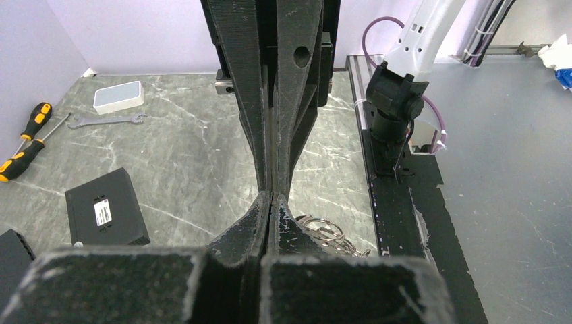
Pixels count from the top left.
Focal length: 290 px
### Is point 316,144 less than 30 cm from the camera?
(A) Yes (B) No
B

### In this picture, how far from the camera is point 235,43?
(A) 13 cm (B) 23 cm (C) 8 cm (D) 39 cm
A

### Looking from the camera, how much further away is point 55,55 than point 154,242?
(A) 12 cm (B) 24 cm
B

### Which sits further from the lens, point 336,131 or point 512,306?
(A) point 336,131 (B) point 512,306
A

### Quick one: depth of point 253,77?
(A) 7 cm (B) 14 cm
B

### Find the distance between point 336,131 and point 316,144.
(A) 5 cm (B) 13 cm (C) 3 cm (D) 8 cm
A

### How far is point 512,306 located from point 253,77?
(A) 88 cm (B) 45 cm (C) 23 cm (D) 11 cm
B

